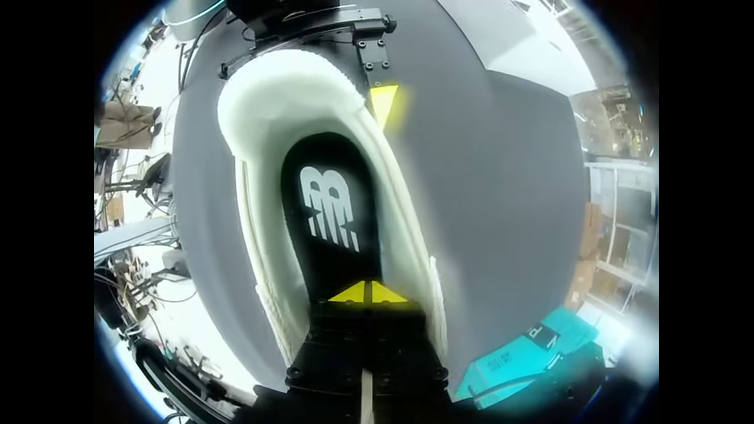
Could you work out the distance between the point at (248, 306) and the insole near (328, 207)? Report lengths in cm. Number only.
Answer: 16.7
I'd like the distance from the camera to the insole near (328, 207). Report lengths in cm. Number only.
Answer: 11.0
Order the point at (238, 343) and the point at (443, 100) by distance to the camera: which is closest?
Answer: point at (443, 100)
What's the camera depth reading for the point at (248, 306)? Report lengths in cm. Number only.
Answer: 16.1
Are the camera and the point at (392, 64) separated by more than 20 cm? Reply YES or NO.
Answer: NO
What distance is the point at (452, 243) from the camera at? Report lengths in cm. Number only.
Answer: 16.5
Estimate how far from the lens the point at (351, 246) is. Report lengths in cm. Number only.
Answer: 11.5
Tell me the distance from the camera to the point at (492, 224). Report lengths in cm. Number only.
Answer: 16.6
